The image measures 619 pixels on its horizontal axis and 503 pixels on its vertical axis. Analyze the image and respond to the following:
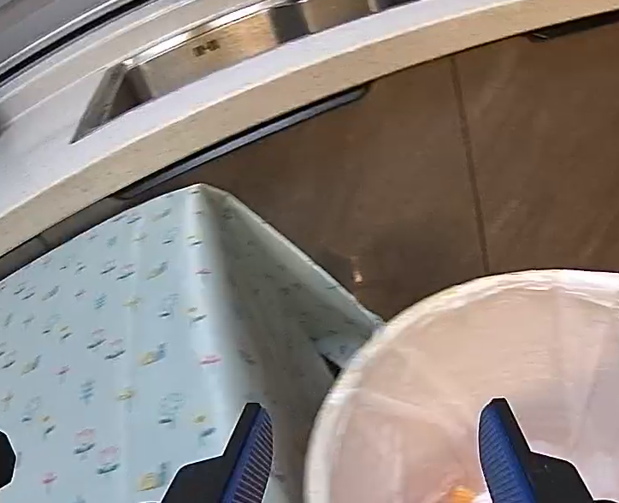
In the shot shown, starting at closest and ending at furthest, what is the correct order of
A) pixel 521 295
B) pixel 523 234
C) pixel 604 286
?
pixel 604 286
pixel 521 295
pixel 523 234

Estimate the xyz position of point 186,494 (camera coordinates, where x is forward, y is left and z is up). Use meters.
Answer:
(0.087, 0.023, -0.043)

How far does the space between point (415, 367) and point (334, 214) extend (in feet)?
1.072

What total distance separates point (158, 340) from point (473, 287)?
0.214 meters

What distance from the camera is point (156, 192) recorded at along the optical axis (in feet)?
1.797

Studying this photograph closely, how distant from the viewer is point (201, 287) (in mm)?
386

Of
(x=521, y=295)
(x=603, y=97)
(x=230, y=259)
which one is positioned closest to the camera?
(x=521, y=295)

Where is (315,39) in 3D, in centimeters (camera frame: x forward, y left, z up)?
(57.8, -0.2, 24.3)

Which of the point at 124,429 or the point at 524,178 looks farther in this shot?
the point at 524,178

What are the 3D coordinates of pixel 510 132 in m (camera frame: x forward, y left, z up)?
(0.629, -0.252, 0.155)

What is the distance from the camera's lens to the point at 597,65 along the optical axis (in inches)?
23.65

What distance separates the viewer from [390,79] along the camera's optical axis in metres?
0.554

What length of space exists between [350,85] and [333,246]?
0.209 meters

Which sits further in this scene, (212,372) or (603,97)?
(603,97)

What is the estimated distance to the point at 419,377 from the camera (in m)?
0.336

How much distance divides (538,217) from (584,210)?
93 mm

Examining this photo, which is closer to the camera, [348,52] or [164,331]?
[164,331]

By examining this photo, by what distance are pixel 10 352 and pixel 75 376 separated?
0.385 ft

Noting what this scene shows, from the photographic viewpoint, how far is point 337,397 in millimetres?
291

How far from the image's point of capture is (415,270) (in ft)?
2.342

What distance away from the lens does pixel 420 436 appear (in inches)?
14.02

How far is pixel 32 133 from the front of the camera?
0.763 m

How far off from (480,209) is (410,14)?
27.6 cm
